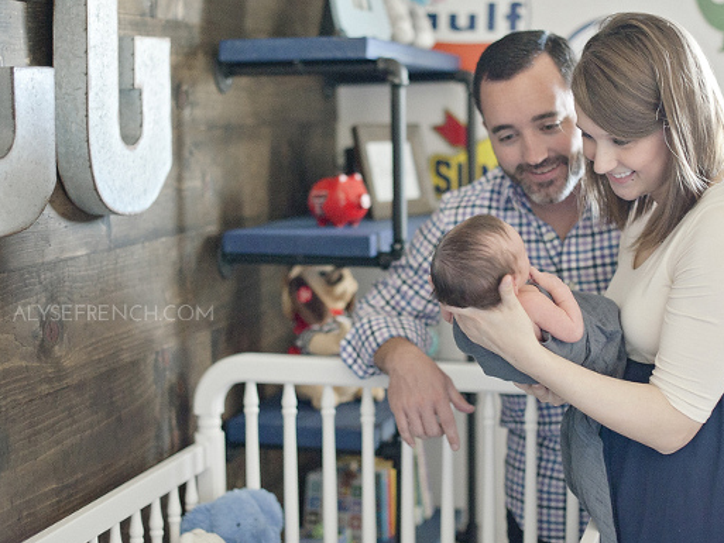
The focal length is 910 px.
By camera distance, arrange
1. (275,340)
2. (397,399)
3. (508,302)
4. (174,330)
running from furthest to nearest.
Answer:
(275,340) → (174,330) → (397,399) → (508,302)

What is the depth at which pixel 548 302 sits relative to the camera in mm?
1135

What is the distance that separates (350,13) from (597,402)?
3.43 ft

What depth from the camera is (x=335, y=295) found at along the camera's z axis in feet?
6.68

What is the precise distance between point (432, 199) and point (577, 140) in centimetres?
78

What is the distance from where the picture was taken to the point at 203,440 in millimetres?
1567

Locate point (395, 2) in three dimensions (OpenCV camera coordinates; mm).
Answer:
(78, -618, 2079)

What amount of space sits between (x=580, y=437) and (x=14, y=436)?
29.9 inches

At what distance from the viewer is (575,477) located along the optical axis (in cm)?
122

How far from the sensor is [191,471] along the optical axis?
59.9 inches

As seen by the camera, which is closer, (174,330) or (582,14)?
(174,330)

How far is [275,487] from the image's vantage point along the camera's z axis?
2.15 m

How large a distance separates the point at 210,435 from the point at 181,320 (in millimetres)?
233

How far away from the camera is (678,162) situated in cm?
103

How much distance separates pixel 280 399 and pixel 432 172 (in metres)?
0.77

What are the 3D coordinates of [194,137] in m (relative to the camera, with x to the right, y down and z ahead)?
(-0.31, -0.25, 1.70)

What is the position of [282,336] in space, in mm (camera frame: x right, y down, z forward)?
(-184, 152, 2134)

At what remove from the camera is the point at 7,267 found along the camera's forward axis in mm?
1210

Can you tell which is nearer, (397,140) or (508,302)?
(508,302)

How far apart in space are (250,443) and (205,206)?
46 centimetres

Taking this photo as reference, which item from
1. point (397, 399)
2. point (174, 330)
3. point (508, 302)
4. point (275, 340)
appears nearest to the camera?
point (508, 302)

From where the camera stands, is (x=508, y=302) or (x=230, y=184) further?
(x=230, y=184)

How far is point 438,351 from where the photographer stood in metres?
2.36
